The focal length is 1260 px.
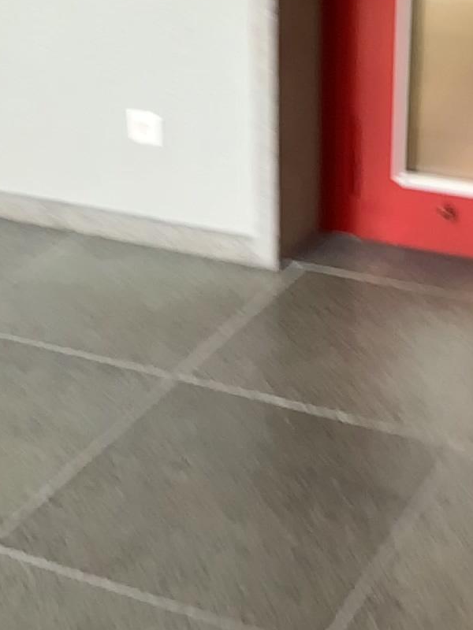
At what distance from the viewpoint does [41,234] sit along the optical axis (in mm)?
3679

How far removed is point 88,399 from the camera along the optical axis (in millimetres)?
2851

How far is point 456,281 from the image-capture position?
11.0 feet

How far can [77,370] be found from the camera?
2969mm

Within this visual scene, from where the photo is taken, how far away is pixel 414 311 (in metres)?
3.22

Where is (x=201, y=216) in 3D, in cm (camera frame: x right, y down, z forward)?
(-10, -28, 353)

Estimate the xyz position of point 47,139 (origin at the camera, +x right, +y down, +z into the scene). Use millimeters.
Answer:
(-553, -513, 3686)

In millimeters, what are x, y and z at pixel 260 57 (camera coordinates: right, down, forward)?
(62, -667, 3235)

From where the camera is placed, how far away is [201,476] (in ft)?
8.43

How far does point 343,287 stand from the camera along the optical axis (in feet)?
11.0

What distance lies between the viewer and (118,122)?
3542 millimetres

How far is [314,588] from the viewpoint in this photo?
2247mm
